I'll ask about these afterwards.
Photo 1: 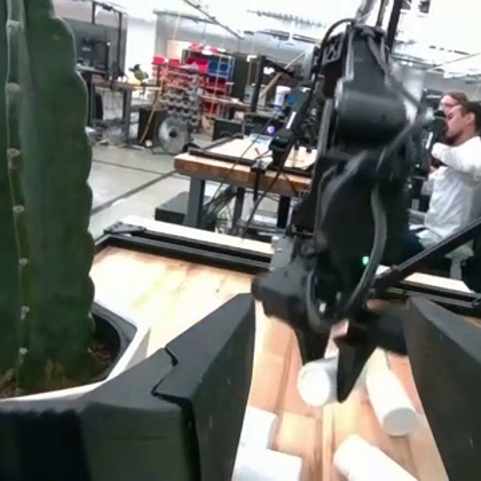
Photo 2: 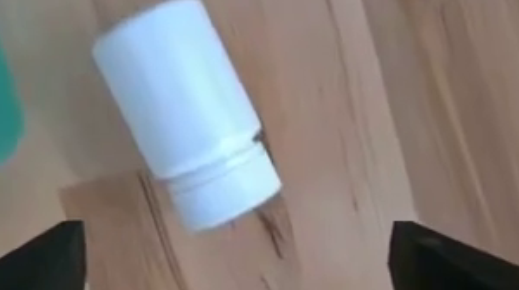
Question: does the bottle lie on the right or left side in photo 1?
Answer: right

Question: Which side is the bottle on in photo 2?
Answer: left

